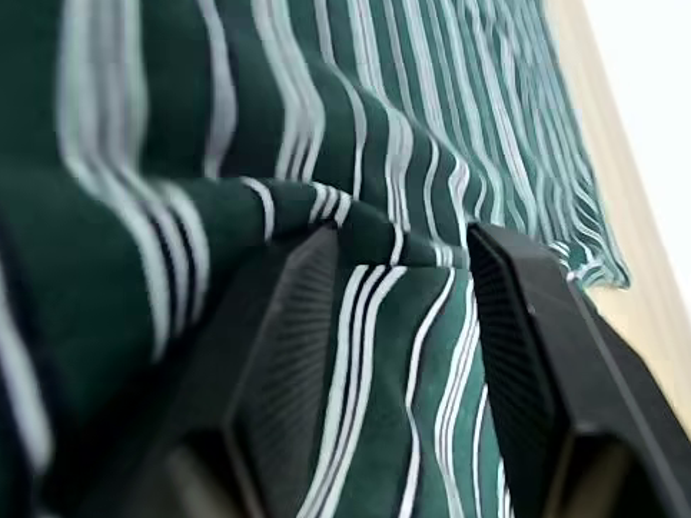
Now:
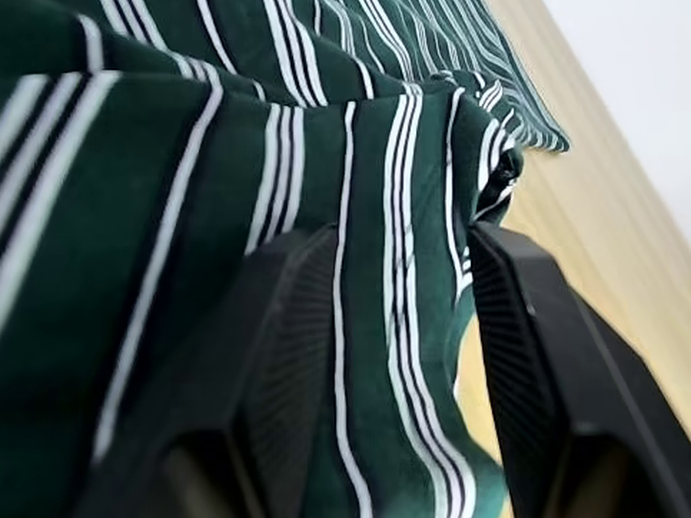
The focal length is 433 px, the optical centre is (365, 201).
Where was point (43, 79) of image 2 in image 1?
moved
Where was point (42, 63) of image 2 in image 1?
moved
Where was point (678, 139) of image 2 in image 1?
out of view
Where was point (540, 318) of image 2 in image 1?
on the gripper
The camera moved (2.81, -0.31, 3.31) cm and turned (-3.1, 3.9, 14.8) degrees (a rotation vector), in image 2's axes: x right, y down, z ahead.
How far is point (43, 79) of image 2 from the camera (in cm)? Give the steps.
Same point in image 1: it moved, so can't triangulate
Depth ≈ 8.2 cm
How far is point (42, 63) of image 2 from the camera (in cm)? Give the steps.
Same point in image 1: it moved, so can't triangulate
Depth ≈ 8.6 cm
